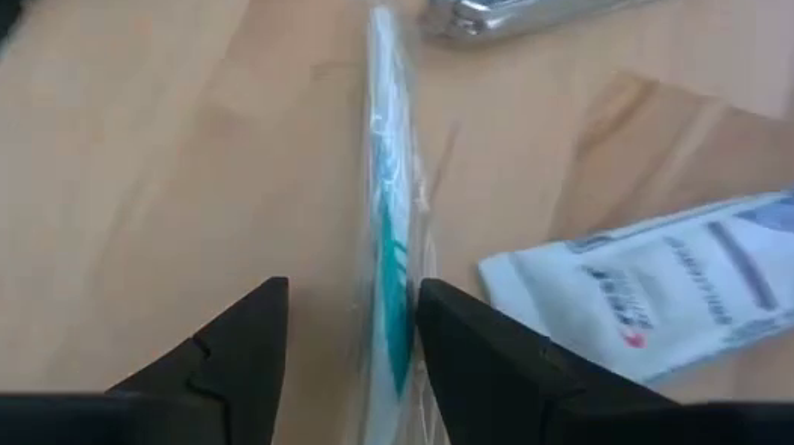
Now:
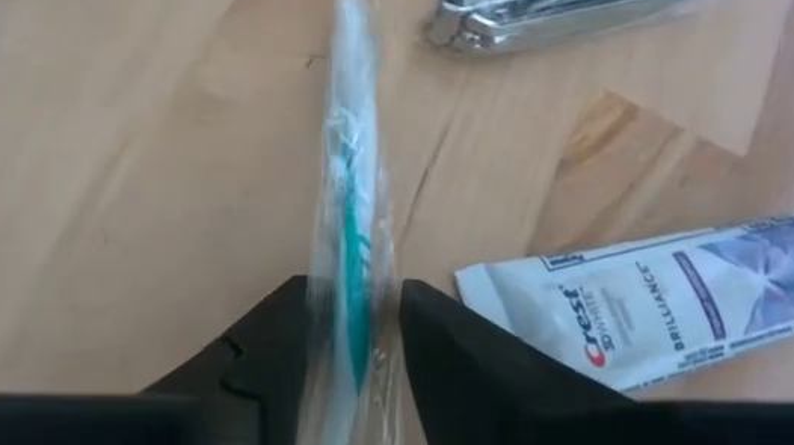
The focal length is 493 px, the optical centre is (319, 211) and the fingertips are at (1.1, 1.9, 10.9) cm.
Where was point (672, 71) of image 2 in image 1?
[689, 43]
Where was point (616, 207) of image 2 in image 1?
[643, 183]
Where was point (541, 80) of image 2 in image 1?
[547, 64]
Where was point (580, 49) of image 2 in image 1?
[585, 29]
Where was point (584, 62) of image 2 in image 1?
[592, 42]
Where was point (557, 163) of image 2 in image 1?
[576, 145]
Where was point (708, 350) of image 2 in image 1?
[758, 323]
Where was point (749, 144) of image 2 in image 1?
[783, 107]
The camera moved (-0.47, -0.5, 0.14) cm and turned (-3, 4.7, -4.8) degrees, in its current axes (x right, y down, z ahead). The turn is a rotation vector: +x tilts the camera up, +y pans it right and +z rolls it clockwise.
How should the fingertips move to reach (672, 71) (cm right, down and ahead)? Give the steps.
Match in image 1: (689, 43)
Lens distortion: small
Without the rotation = (689, 43) rotated by (3, -4.7, 4.8) degrees = (648, 53)
Parallax in x = 648 - 672 = -24 px
Pixels from centre = 648 - 319 = 329 px
Depth = (focal length * move right - pixels from centre * move ahead) / parallax = (493 * (-0.47) - 329 * 0.14) / (-24) = (-231.71 - 46.06) / (-24) = -277.77 / (-24) = 11.6 cm
Right of the camera = (x - centre x) * depth / focal length = (672 - 319) * 11.6 / 493 = 8.3 cm
Down from the camera = (y - centre y) * depth / focal length = (71 - 211) * 11.6 / 493 = -3.3 cm
From the fingertips = (right, down, depth) - fingertips = (8.3, -3.3, 11.6) - (1.1, 1.9, 10.9) = (7.2, -5.2, 0.7) cm
Between the fingers? no
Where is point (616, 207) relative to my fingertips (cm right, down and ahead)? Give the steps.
Match in image 1: (643, 183)
Lens distortion: small
Without the rotation = (643, 183) rotated by (3, -4.7, 4.8) degrees = (591, 183)
Parallax in x = 591 - 616 = -25 px
Pixels from centre = 591 - 319 = 272 px
Depth = (focal length * move right - pixels from centre * move ahead) / parallax = (493 * (-0.47) - 272 * 0.14) / (-25) = (-231.71 - 38.08) / (-25) = -269.79 / (-25) = 10.8 cm
Right of the camera = (x - centre x) * depth / focal length = (616 - 319) * 10.8 / 493 = 6.5 cm
Down from the camera = (y - centre y) * depth / focal length = (207 - 211) * 10.8 / 493 = -0.1 cm
From the fingertips = (right, down, depth) - fingertips = (6.5, -0.1, 10.8) - (1.1, 1.9, 10.9) = (5.4, -2.0, -0.1) cm
Between the fingers? no
